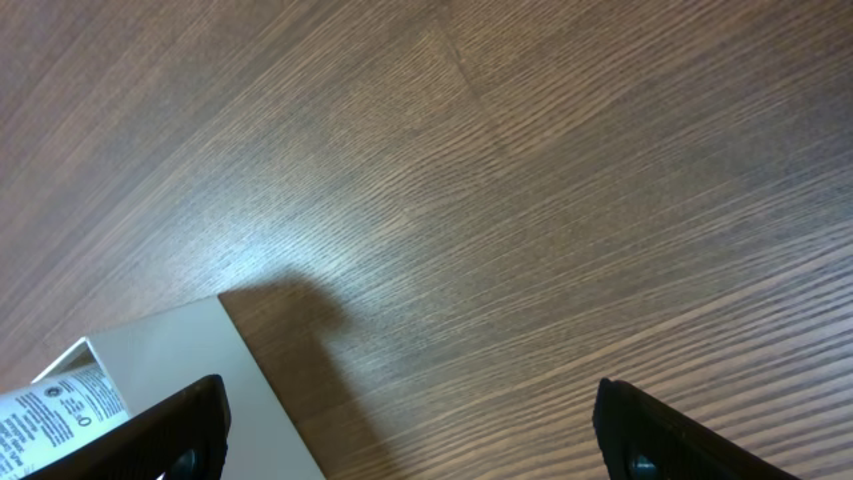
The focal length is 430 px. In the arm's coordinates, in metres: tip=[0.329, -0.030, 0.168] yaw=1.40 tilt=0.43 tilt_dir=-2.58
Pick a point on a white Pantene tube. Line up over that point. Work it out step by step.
White Pantene tube: at (60, 412)
Going straight down, the gripper lands at: (511, 265)
Offset right in the picture ≈ -0.235 m
Offset up in the picture ≈ -0.080 m
Picture right, in the arm's axes = (cos(yaw), sin(yaw)) = (cos(1.40), sin(1.40)) = (0.170, 0.985)
Picture up, in the arm's axes = (-sin(yaw), cos(yaw)) = (-0.985, 0.170)
Move = offset right × picture right + offset up × picture up = -0.235 × (0.170, 0.985) + (-0.080) × (-0.985, 0.170) = (0.039, -0.245) m
New position = tip + move = (0.329, -0.030) + (0.039, -0.245) = (0.368, -0.275) m
Distance to move = √(0.039² + (-0.245)²) = 0.248 m
Lined up before the move (within 0.02 m)? 0.248 ≥ 0.02, so no
